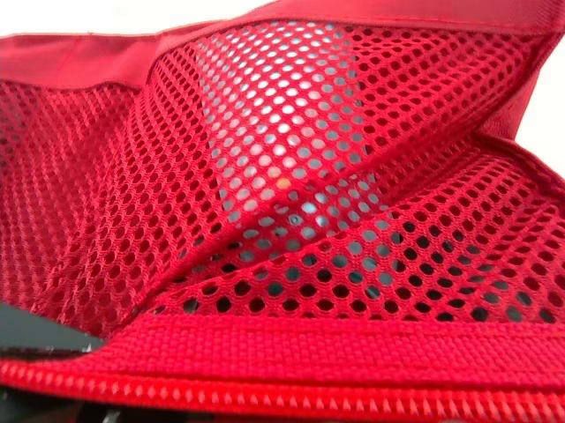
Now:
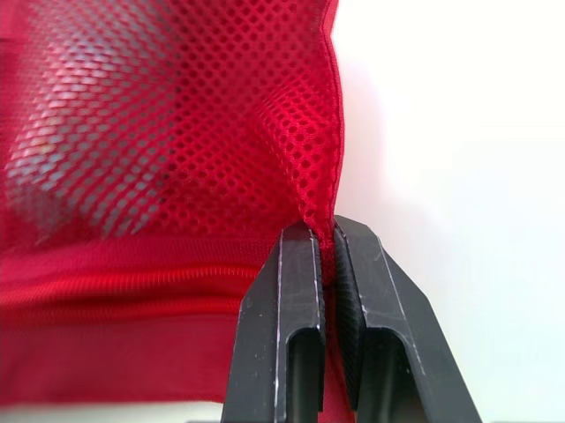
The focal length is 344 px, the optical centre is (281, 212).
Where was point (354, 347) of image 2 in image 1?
on the gripper
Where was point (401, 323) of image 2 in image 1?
out of view
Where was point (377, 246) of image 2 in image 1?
out of view
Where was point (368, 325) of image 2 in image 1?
out of view
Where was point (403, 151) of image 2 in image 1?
out of view
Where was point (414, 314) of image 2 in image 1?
out of view
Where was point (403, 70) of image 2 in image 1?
out of view
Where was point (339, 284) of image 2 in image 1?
on the gripper
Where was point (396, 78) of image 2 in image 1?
out of view
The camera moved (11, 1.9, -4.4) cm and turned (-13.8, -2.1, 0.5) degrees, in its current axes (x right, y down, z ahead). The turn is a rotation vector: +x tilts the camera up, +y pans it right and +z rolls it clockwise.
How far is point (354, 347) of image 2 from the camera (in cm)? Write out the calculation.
Match in image 1: it moves with the camera, so can't triangulate
Depth by eye ~ 6.2 cm
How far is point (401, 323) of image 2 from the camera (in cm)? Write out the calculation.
Match in image 1: out of view, so can't triangulate
Depth by eye ~ 5.9 cm
